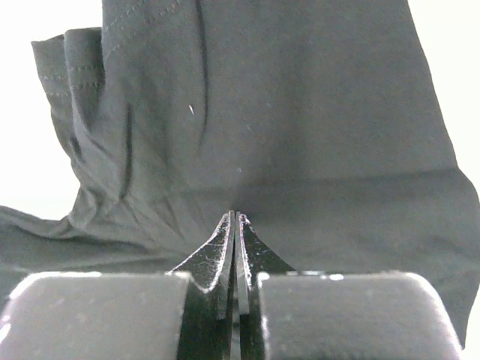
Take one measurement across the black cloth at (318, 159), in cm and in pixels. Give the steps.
Physical size ≈ 20.1 cm
Endpoints: (57, 132), (463, 174)
Size in pixels = √((463 - 57)² + (174 - 132)²) = 408 px
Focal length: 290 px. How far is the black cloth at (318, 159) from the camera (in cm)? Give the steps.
Depth = focal length × physical size / size in pixels = 290 × 20.1 / 408 = 14.3 cm
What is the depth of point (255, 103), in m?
0.132
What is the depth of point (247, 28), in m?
0.123
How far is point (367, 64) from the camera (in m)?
0.125
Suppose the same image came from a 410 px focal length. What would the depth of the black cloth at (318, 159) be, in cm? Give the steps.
Depth = focal length × physical size / size in pixels = 410 × 20.1 / 408 = 20.2 cm
